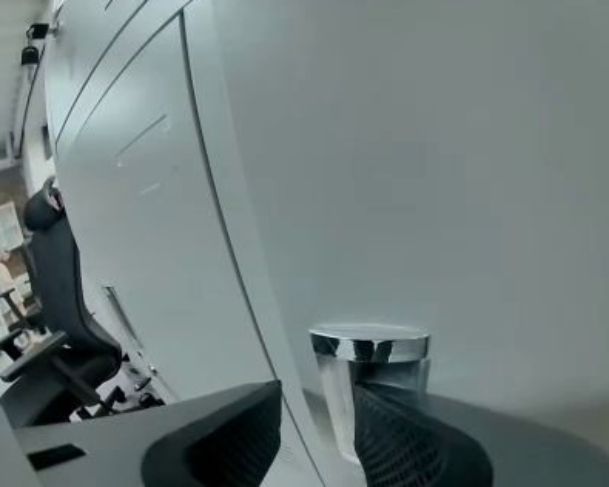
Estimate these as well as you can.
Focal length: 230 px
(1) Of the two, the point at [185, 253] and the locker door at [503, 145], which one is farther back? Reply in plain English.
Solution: Checking the point at [185, 253] against the locker door at [503, 145], the farther from the camera turns out to be the point at [185, 253].
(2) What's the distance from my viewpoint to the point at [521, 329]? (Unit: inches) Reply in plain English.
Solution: In this image, the depth of the point at [521, 329] is roughly 2.3 inches.
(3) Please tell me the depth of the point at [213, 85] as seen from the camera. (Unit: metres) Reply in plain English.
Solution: Measured from the camera, the point at [213, 85] is 0.083 metres away.
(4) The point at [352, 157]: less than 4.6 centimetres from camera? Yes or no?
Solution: No.
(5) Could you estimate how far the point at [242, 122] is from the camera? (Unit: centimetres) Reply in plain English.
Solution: In camera coordinates, the point at [242, 122] has a depth of 8.3 centimetres.
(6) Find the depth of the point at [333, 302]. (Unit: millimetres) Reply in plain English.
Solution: The camera is separated from the point at [333, 302] by 91 millimetres.
